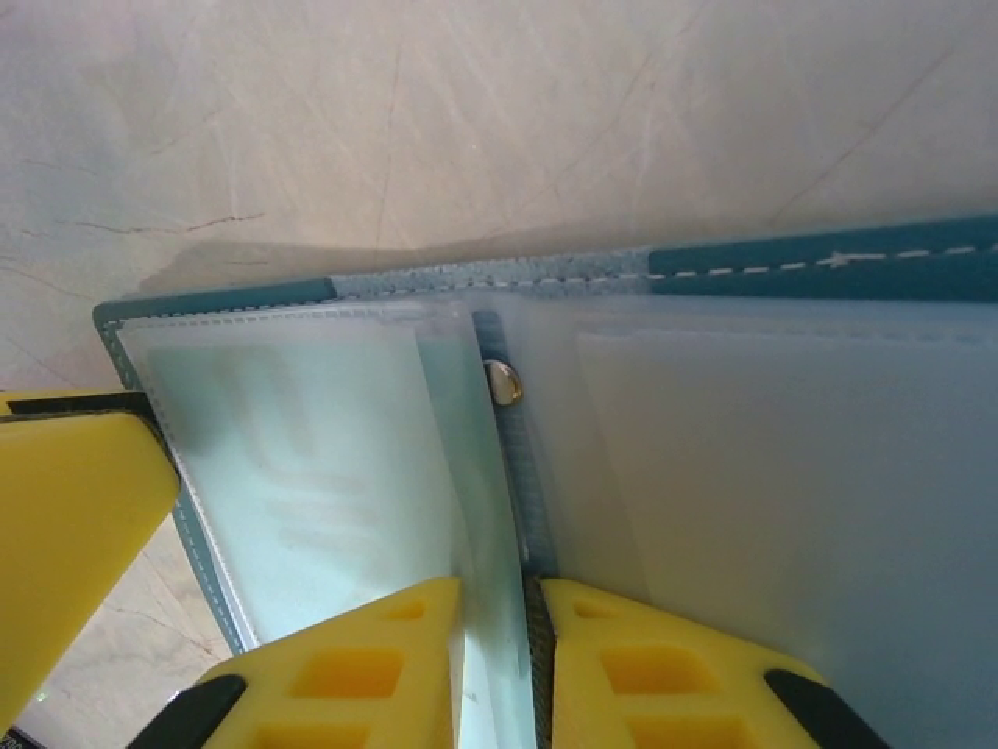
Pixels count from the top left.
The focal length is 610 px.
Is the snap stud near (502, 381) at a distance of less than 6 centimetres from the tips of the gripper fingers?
yes
